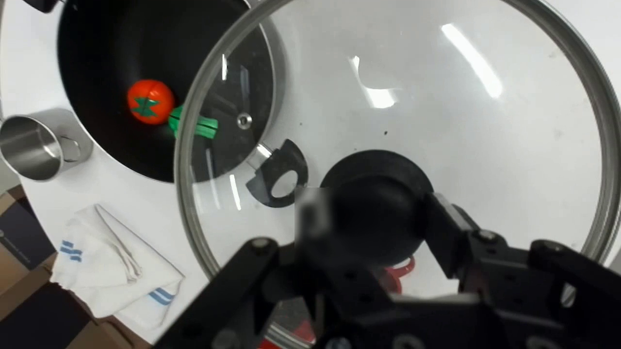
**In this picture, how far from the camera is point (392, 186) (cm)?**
The range from the camera to point (392, 186) is 15.8cm.

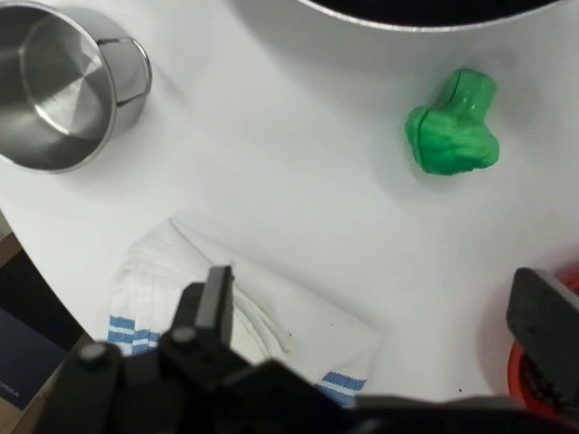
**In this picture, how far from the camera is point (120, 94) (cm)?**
The range from the camera to point (120, 94) is 28.6cm.

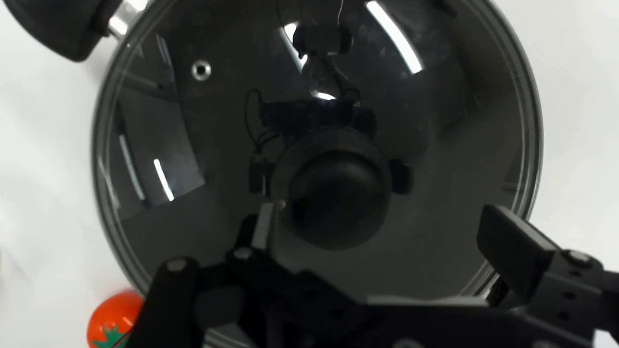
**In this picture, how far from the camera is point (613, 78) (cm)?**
The range from the camera to point (613, 78) is 31.4cm.

